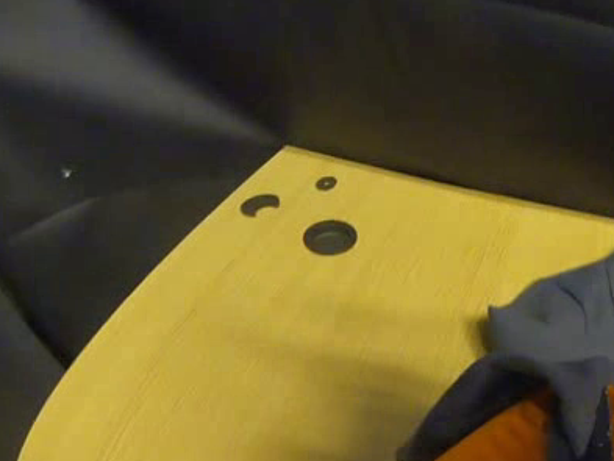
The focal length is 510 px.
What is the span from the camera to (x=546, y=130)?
397 mm

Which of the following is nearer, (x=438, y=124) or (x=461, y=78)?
(x=461, y=78)

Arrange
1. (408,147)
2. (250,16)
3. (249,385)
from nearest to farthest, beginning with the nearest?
(249,385), (250,16), (408,147)

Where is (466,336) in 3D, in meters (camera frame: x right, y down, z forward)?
(0.123, 0.100, 0.388)

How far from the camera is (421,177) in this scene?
551mm

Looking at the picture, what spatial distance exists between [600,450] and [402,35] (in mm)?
381

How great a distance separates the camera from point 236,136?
645mm

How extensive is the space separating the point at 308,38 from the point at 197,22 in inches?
5.61

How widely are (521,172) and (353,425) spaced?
0.32 metres

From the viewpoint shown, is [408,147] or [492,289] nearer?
[492,289]

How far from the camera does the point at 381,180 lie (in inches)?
22.61

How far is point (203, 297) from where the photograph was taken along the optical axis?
1.537 ft

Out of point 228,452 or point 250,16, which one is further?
point 250,16

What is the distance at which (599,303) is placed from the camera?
0.37 m

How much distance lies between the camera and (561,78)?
0.34 m

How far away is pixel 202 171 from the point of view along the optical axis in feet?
2.22

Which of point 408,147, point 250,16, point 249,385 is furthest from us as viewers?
point 408,147

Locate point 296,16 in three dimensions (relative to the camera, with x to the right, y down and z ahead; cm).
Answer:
(-2.7, -21.1, 42.5)

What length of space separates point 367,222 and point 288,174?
0.468 feet

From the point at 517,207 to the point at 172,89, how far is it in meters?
0.45

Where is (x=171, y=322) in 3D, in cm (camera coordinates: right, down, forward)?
(-13.4, 9.3, 44.8)

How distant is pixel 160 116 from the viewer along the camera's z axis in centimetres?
62.5

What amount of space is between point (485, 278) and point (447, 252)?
51mm
